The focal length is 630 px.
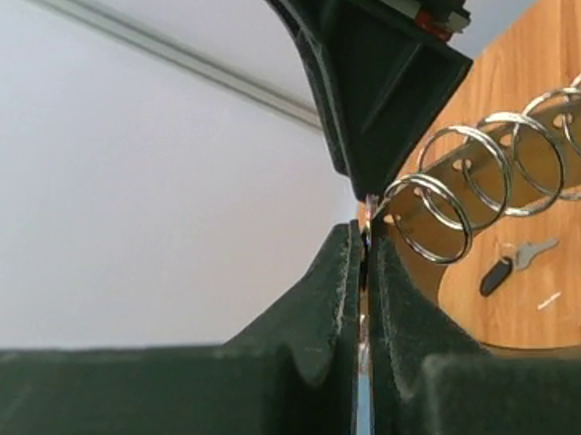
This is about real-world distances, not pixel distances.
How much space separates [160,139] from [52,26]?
22.6 centimetres

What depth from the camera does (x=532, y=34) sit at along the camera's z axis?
0.662 m

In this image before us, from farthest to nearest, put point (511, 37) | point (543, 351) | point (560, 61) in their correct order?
point (511, 37)
point (560, 61)
point (543, 351)

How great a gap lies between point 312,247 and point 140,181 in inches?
10.35

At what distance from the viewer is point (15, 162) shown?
2.705 ft

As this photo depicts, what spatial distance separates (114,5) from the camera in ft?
3.022

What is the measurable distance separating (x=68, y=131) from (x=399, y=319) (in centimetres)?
84.6

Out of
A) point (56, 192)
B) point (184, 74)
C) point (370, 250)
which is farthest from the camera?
point (184, 74)

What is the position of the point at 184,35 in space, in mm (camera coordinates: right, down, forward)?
(-158, -273, 945)

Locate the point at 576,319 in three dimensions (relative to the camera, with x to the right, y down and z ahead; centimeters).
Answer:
(21.5, 7.7, 45.5)

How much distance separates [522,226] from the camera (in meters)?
0.558

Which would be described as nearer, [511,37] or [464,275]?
[464,275]

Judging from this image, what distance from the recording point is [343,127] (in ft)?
0.883

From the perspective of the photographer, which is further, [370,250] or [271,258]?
[271,258]

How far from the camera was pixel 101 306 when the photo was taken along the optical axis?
0.796 meters

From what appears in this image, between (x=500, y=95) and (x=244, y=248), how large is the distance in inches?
16.29

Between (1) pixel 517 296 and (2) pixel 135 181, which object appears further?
(2) pixel 135 181

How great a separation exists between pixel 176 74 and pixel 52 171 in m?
0.246

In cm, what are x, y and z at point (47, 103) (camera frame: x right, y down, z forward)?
(-32.5, -15.5, 87.2)

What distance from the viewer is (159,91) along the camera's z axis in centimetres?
94.7

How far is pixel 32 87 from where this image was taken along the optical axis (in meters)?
0.871

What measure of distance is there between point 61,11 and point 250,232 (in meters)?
0.420

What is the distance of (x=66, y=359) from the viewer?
37 millimetres
